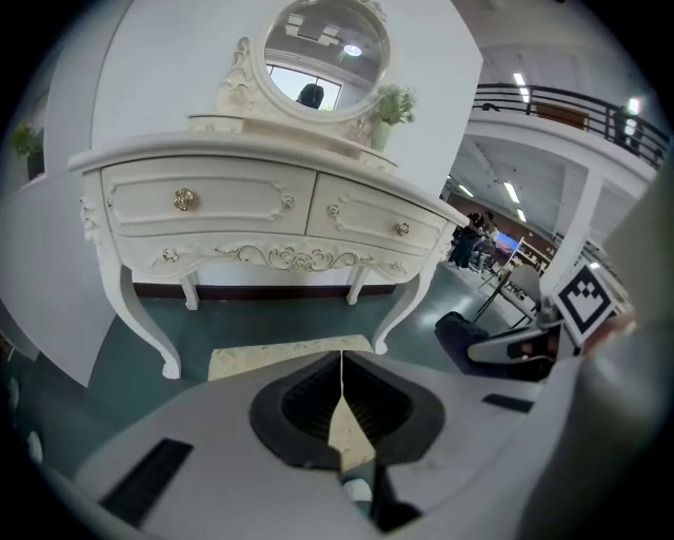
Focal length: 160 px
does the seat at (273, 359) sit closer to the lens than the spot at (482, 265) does Yep.
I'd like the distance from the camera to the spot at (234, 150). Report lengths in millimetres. About 162 mm.
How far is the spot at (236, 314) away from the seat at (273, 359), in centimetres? About 65.2 cm.
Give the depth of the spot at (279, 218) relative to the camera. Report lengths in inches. About 10.4 in.
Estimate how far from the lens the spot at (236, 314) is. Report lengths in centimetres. About 74.6 cm.
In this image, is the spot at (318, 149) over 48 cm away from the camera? Nope.
